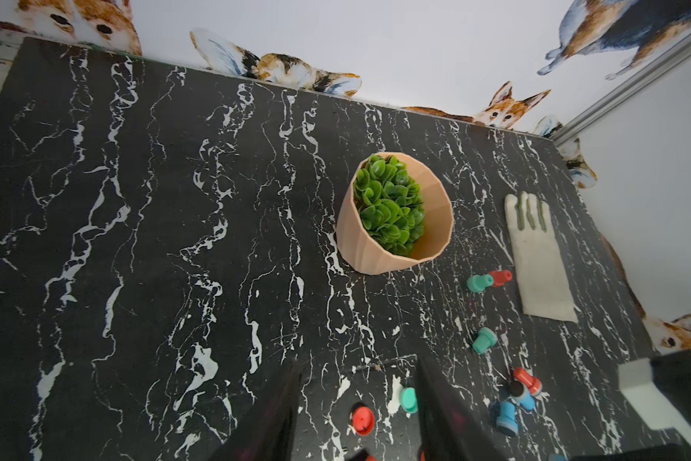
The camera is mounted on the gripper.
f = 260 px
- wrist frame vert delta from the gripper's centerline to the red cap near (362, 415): 24 centimeters down
